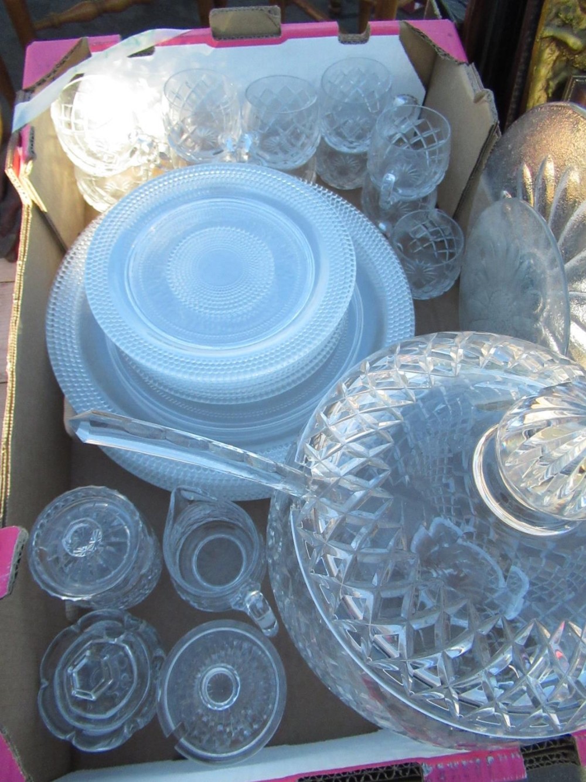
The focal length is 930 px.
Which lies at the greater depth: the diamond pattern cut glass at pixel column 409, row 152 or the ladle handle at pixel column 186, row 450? diamond pattern cut glass
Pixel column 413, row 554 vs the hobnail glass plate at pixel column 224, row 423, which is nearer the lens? pixel column 413, row 554
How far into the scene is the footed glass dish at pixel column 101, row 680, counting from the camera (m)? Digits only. 0.601
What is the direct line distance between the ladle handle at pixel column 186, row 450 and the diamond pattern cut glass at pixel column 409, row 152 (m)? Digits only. 0.368
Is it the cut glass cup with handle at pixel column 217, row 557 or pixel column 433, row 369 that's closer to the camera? pixel column 433, row 369
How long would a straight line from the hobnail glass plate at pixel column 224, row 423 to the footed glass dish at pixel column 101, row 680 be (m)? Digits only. 0.184
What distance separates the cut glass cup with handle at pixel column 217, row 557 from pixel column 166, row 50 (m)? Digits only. 0.410
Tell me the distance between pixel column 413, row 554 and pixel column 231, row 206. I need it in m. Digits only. 0.307
